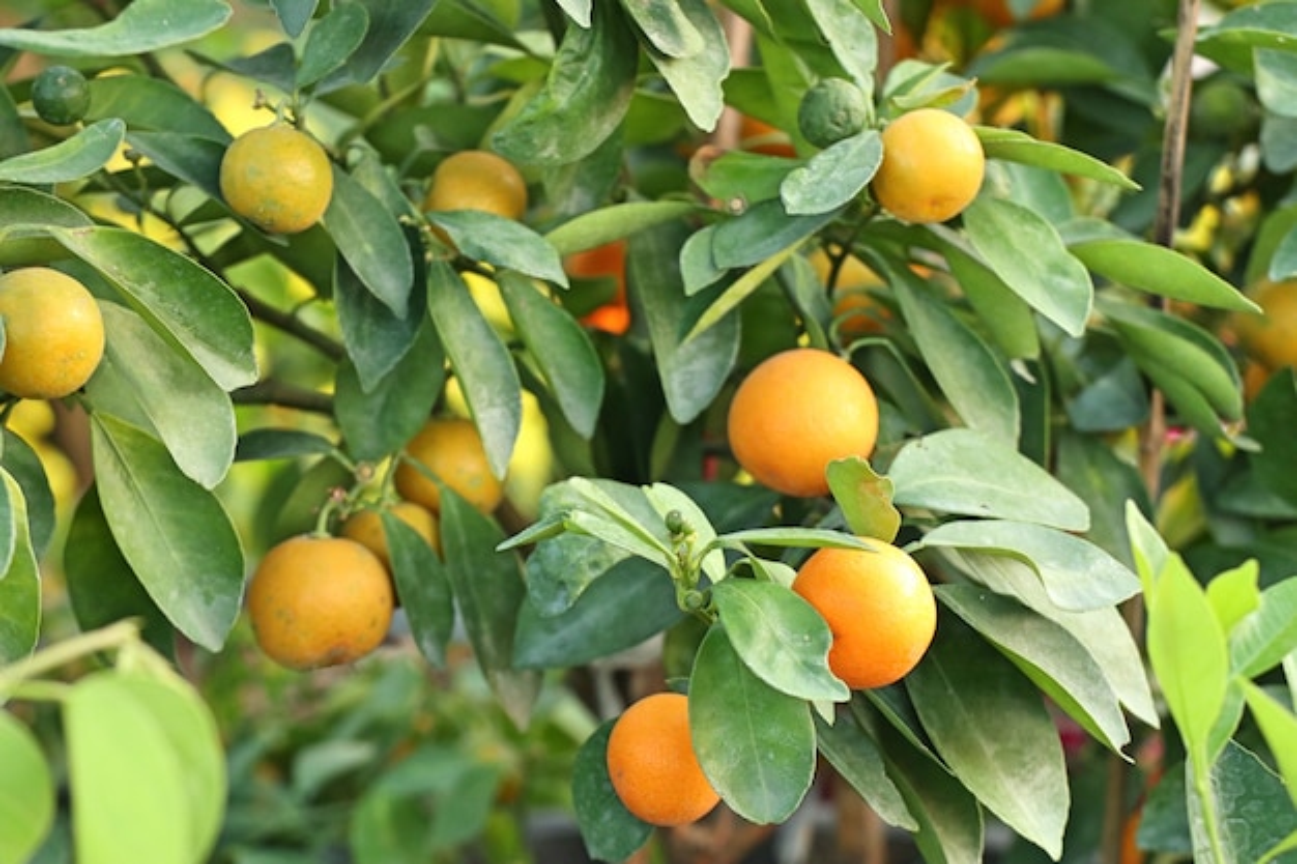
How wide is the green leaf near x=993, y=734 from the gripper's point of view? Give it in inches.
1.3 in

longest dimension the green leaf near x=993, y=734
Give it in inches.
2.9 in

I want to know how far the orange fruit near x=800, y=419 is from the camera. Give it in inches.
30.5 in

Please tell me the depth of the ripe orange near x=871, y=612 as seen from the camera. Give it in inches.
27.2 in

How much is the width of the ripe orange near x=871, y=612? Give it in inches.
1.5 in

